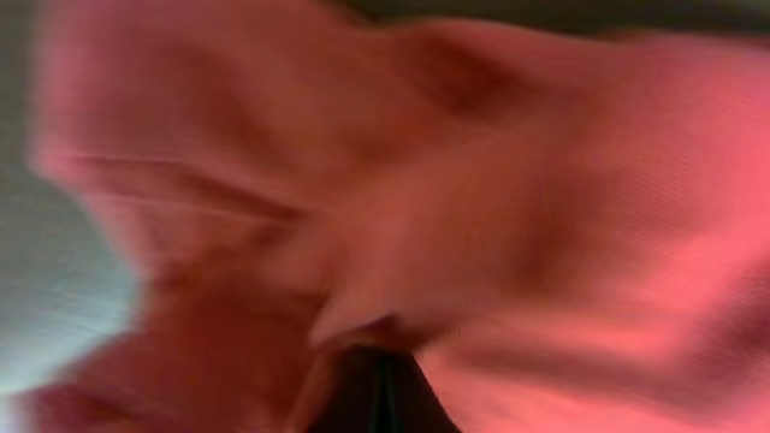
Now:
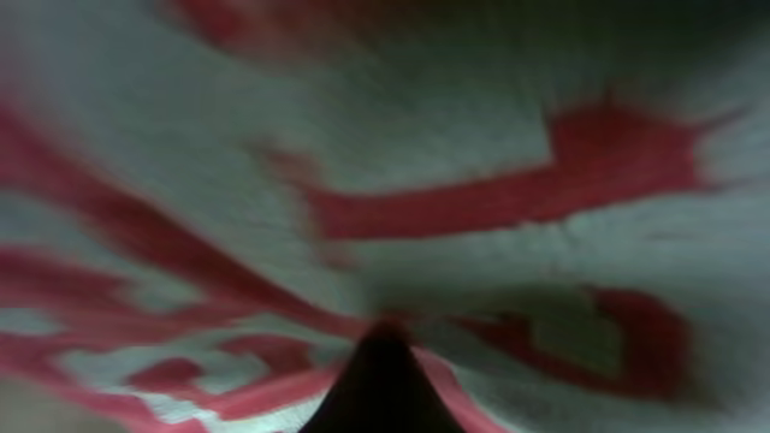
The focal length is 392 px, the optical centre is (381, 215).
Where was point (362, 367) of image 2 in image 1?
on the gripper
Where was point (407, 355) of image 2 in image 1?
on the gripper
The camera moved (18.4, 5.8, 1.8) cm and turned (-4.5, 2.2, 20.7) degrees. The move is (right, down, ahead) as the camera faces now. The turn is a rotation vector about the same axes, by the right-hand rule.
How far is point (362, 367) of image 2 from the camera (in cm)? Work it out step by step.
Same point in image 1: it moves with the camera, so can't triangulate
Estimated depth ≈ 7.5 cm
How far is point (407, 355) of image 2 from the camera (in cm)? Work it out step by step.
Same point in image 1: it moves with the camera, so can't triangulate
Estimated depth ≈ 8.1 cm
